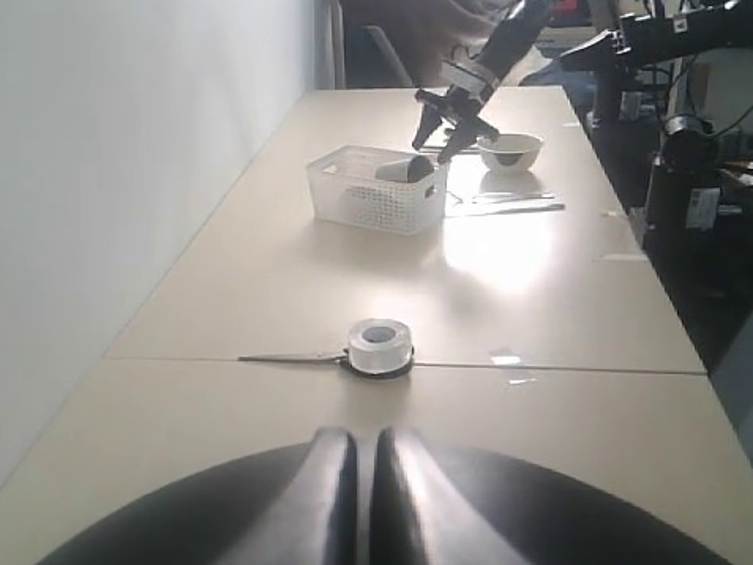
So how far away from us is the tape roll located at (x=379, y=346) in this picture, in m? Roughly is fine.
0.79 m
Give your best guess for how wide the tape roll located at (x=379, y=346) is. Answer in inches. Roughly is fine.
3 in
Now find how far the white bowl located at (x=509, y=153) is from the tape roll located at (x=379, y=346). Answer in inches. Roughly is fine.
24 in
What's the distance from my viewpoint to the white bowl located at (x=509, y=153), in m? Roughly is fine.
1.27 m
